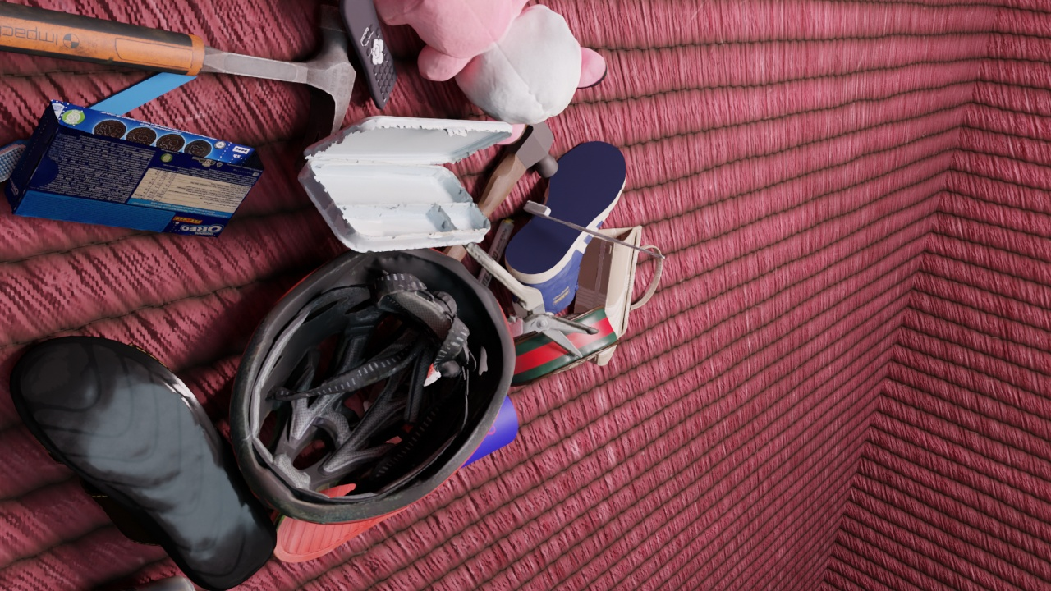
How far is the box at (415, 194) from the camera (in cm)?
66.2
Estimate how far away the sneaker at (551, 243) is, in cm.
91.0
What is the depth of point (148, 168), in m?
0.52
